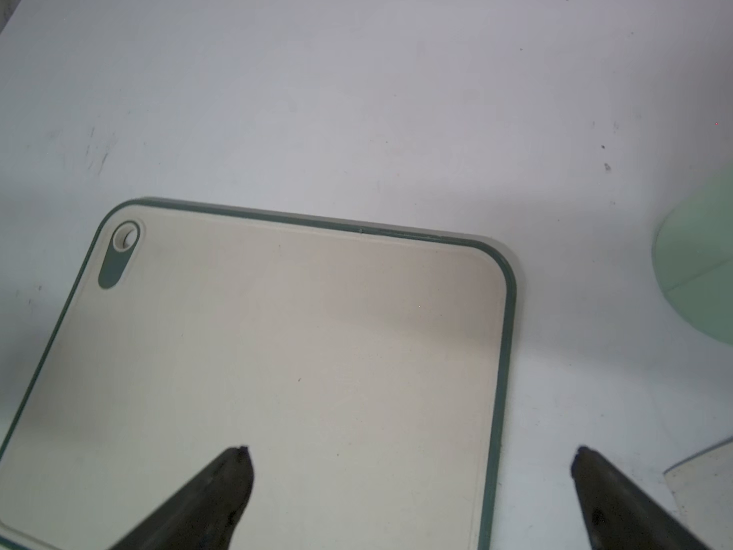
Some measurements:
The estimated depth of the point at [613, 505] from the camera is 0.07 metres.
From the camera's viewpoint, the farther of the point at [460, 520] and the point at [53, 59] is the point at [53, 59].
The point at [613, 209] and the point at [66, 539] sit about 0.48 metres from each other.
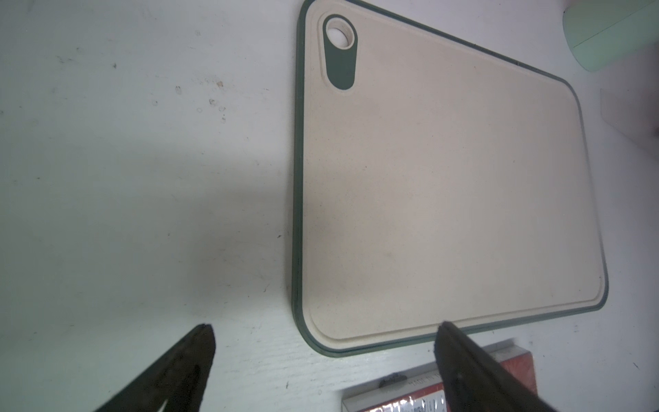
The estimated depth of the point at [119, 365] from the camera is 0.13 metres.
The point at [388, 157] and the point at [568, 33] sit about 0.40 metres from each other.
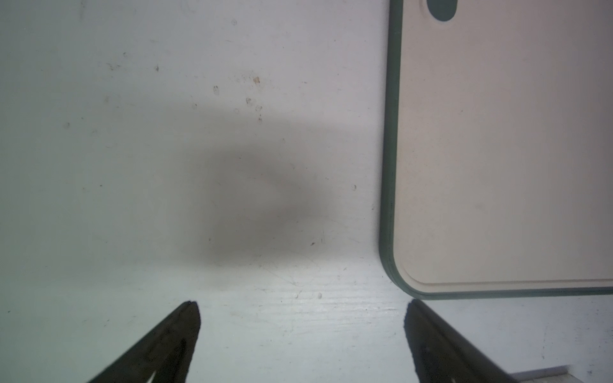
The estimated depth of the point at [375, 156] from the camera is 0.16 metres.
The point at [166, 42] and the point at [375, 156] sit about 0.16 metres from each other.
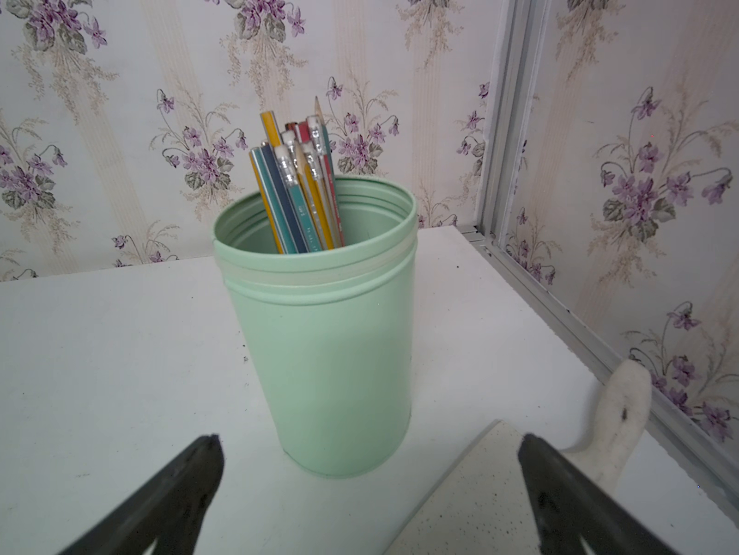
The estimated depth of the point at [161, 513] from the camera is 0.07 metres.
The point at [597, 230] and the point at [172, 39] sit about 0.55 metres from each other.
